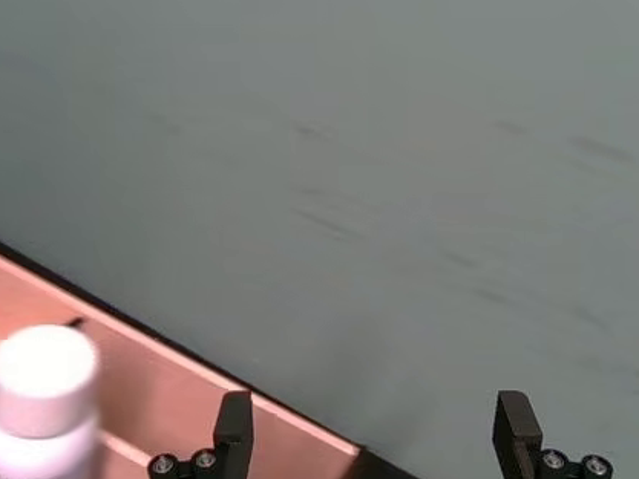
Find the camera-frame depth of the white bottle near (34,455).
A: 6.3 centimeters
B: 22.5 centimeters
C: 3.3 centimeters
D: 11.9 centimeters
B: 22.5 centimeters
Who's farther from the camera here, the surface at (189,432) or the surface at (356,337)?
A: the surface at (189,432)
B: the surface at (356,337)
B: the surface at (356,337)
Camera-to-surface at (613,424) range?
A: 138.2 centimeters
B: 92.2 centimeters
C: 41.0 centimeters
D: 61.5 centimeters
C: 41.0 centimeters
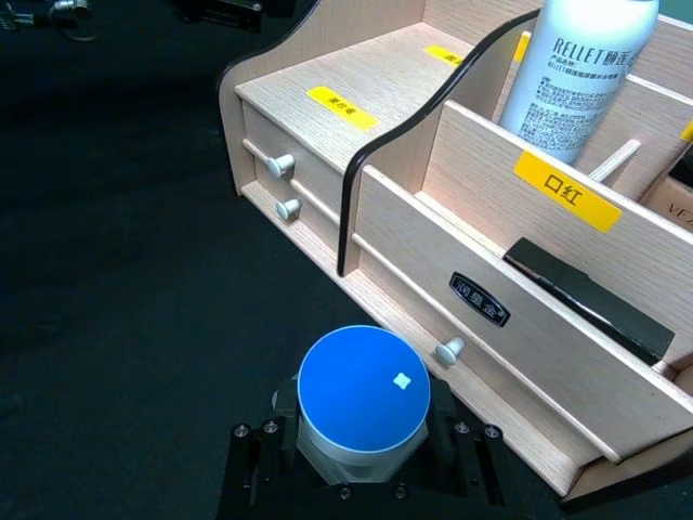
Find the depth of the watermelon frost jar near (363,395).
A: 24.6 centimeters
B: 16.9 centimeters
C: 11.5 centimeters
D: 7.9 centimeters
B: 16.9 centimeters
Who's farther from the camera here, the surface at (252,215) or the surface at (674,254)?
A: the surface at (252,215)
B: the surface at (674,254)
A: the surface at (252,215)
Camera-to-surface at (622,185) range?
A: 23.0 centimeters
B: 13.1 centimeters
A: 23.0 centimeters
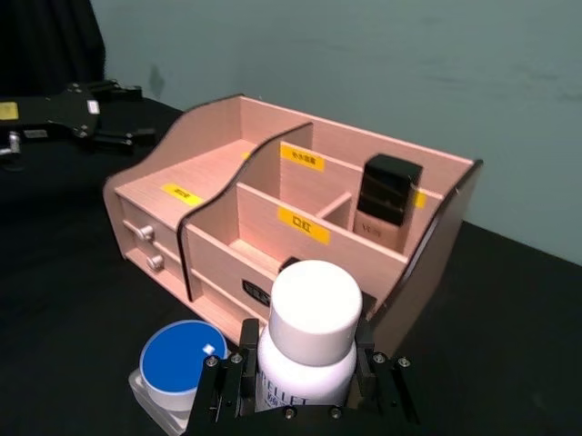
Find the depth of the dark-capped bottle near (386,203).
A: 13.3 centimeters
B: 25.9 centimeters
B: 25.9 centimeters
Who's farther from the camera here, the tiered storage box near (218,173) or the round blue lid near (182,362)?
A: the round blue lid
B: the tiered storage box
B: the tiered storage box
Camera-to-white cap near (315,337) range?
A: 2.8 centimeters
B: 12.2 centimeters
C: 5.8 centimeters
B: 12.2 centimeters
